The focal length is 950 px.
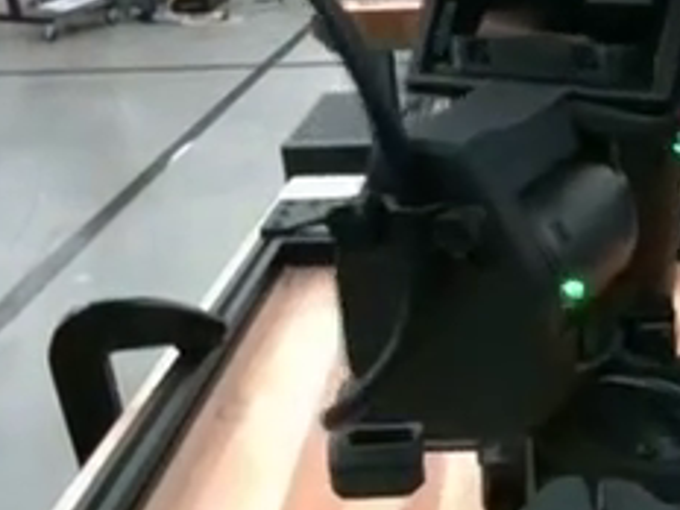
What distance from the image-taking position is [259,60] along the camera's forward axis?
5.40 metres

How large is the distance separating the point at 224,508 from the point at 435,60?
0.903 ft

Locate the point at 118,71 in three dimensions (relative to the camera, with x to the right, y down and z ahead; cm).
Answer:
(-111.7, -93.6, 538.2)

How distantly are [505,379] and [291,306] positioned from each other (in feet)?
1.45

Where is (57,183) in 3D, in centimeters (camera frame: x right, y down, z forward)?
(-103.5, -25.5, 386.8)

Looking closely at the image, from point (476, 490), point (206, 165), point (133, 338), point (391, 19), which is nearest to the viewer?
point (476, 490)

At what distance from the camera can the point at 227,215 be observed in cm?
337.1

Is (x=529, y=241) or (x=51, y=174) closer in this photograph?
(x=529, y=241)

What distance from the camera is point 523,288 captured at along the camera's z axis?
0.21m

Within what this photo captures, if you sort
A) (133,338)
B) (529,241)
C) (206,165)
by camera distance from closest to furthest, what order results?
(529,241) < (133,338) < (206,165)

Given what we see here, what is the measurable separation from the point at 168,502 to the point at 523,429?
0.952 ft

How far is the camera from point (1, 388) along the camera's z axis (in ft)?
8.14

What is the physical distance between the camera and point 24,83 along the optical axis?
5328mm

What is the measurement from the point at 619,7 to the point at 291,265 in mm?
482

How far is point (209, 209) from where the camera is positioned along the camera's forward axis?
3447mm

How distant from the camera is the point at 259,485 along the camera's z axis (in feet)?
1.56

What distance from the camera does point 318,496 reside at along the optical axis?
0.46 metres

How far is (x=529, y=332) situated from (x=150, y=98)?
4.80 metres

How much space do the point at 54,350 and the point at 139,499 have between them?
0.14 m

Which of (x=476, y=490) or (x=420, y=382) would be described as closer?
(x=420, y=382)

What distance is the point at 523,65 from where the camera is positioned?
24.9cm

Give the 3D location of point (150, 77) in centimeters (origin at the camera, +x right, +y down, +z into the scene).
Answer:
(-93.1, -88.9, 524.1)
